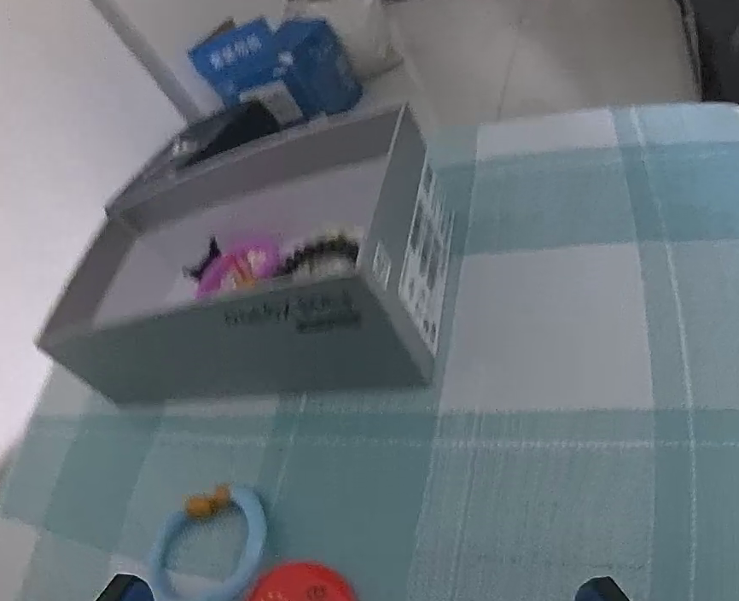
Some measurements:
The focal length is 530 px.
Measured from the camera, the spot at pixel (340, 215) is 25.4cm away.
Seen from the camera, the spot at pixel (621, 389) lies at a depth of 15.5cm.
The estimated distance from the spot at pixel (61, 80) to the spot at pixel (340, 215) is 107.6cm.
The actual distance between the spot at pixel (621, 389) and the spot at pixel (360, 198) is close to 14.4cm.
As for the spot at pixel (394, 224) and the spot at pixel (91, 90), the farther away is the spot at pixel (91, 90).
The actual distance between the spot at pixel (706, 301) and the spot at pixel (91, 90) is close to 125.0cm.
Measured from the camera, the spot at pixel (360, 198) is 24.4cm away.
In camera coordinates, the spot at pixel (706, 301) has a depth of 16.1cm.
